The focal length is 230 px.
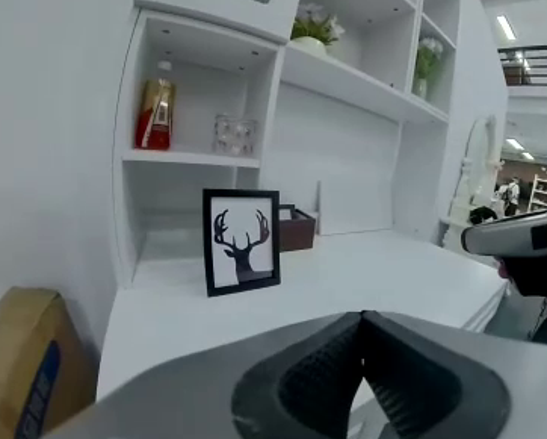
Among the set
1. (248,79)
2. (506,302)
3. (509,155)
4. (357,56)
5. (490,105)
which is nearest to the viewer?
(248,79)

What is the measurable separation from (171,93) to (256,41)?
0.688 feet

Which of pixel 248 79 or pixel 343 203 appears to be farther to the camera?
pixel 343 203

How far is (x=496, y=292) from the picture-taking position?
1.372 ft

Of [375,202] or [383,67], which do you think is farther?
[375,202]

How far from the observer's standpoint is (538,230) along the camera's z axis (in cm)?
9.3

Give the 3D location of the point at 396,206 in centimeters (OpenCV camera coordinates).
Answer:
(55.4, -5.3, 93.4)

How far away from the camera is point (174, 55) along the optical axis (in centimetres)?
49.6

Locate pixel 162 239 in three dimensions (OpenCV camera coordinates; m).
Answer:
(-0.309, 0.058, 0.654)

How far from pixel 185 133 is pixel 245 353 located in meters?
0.643

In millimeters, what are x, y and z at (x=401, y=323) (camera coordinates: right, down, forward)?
(52, 47, 84)

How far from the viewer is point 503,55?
2.054 m

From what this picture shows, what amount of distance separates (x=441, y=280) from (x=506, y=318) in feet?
5.366

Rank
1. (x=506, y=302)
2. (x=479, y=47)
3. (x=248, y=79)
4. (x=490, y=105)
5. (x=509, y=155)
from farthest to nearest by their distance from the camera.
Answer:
(x=509, y=155), (x=506, y=302), (x=490, y=105), (x=479, y=47), (x=248, y=79)

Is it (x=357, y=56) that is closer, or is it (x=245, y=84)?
(x=245, y=84)

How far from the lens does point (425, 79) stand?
0.644m

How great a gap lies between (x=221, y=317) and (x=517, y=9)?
5.783m

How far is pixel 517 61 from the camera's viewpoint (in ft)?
6.107

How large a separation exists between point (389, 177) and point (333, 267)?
584mm

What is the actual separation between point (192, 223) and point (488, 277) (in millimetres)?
920

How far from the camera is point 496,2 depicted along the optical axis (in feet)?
5.567

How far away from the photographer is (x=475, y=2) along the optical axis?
2.449 feet

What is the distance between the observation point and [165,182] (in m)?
0.648
